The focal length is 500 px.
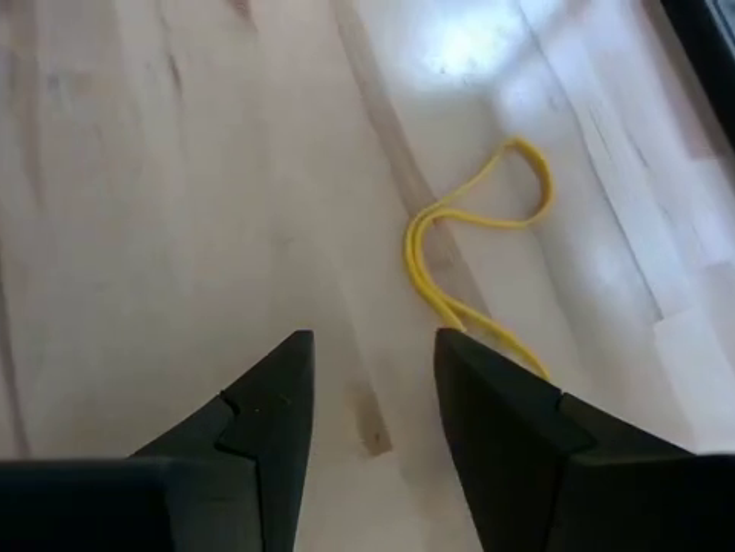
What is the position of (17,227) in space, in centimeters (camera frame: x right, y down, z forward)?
(-8.6, -1.2, 11.7)

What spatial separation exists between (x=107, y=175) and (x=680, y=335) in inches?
9.39

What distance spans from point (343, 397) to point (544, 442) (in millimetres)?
87

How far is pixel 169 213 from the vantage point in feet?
0.448

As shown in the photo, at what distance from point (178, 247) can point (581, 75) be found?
0.217 meters

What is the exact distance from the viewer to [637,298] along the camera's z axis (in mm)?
224

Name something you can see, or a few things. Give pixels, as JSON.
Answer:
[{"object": "yellow rubber band", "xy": [417, 252]}]

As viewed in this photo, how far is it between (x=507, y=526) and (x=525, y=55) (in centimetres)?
21.8

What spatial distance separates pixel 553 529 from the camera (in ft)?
0.212

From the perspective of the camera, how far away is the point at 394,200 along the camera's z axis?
175mm

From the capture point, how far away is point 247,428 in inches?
2.53

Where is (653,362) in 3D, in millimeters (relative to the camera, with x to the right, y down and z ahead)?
(120, 36, 216)

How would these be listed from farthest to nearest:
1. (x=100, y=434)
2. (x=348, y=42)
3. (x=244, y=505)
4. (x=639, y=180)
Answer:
(x=639, y=180) → (x=348, y=42) → (x=100, y=434) → (x=244, y=505)

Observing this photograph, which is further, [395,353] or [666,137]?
[666,137]

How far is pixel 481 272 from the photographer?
0.185m

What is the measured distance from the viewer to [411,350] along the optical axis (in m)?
0.162

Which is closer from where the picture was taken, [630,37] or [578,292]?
[578,292]

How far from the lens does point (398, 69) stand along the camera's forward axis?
0.195 meters
